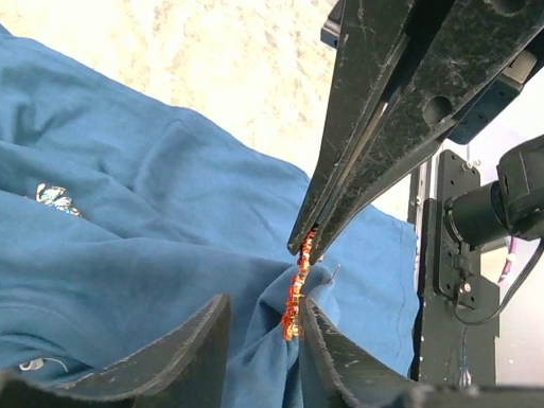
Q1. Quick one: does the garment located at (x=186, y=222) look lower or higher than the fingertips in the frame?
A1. Higher

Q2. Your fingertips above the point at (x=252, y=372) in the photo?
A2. Yes

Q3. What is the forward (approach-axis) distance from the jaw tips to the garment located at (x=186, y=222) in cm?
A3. About 14.1cm

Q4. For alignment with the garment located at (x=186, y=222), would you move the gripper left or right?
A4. Left

